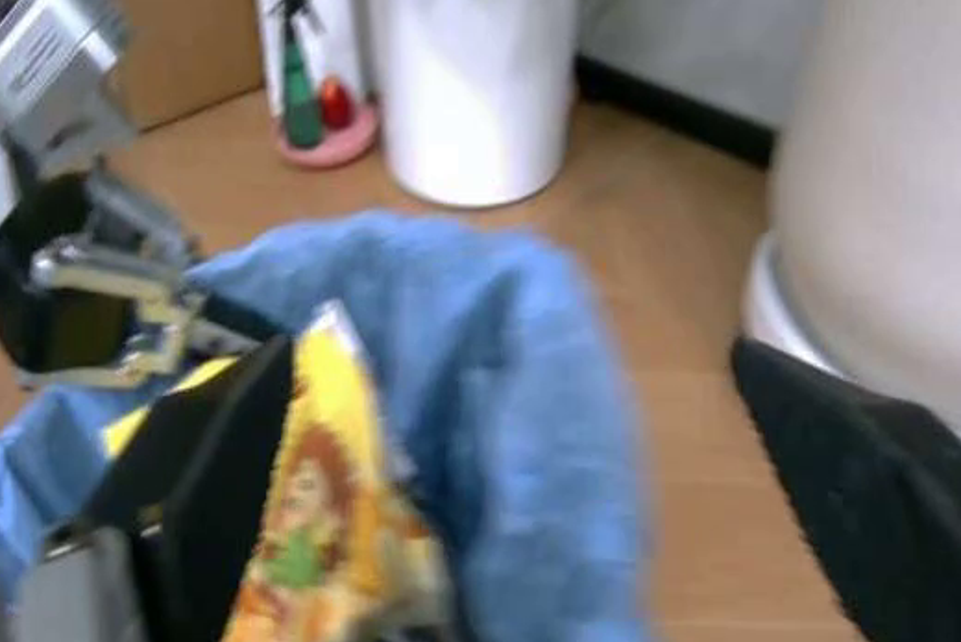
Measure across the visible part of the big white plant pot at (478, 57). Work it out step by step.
Physical size ~ 33.8 cm
Edge pixels: (376, 57), (571, 57)
Size in pixels = 571 - 376 = 195 px
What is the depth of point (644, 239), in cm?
99.7
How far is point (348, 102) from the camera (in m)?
1.234
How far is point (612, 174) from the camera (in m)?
1.138
